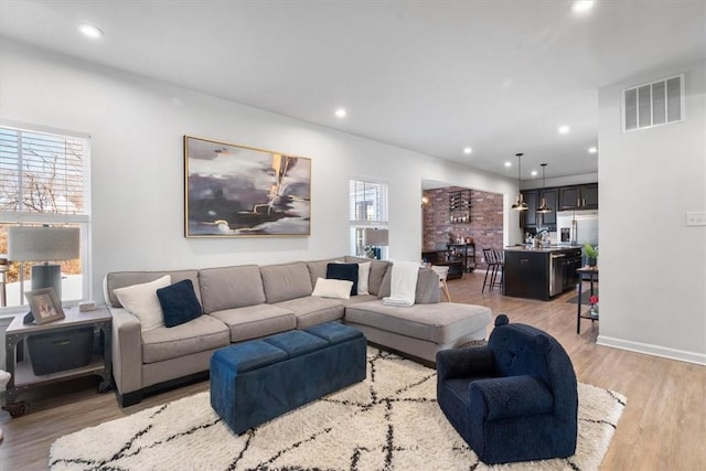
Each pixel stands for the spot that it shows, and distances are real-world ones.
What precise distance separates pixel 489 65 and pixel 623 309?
9.41 feet

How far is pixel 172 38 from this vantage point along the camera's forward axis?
2650 millimetres

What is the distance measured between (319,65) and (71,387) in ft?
11.2

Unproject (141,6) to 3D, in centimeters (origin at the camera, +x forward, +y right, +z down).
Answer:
(227, -142, -154)

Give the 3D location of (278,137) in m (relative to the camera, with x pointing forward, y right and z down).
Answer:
(4.35, -0.96, -1.27)

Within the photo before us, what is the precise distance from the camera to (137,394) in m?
2.45

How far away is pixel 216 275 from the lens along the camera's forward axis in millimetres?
3539

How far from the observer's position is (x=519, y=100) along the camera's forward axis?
3932 mm

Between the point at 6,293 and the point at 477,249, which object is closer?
the point at 6,293

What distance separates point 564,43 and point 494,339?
243cm

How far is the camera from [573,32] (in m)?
2.58

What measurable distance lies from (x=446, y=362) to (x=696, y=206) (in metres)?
2.93

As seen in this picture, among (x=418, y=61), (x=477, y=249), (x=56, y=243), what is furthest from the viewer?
(x=477, y=249)

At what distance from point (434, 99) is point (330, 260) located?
2.45 meters

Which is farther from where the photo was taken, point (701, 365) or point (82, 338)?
point (701, 365)

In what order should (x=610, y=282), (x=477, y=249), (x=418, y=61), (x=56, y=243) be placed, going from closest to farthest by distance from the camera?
(x=56, y=243) → (x=418, y=61) → (x=610, y=282) → (x=477, y=249)

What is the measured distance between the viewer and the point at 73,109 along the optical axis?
9.64 feet

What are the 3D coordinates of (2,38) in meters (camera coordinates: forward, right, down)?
(2.62, -2.72, -1.53)

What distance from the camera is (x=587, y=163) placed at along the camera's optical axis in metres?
7.57

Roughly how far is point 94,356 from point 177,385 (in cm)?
73

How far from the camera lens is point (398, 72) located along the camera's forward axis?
3.22m

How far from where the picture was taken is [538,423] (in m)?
1.76
